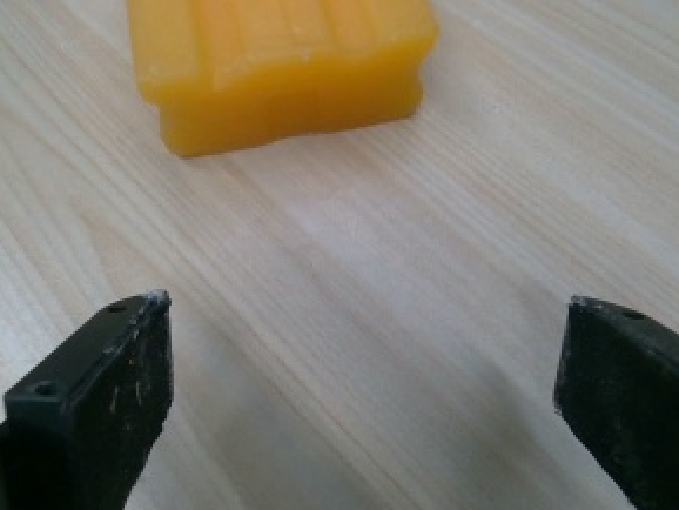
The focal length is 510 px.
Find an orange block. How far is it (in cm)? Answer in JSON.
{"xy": [261, 71], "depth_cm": 11.6}
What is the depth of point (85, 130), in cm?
14.6
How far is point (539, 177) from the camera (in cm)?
13.8
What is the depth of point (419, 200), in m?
0.14
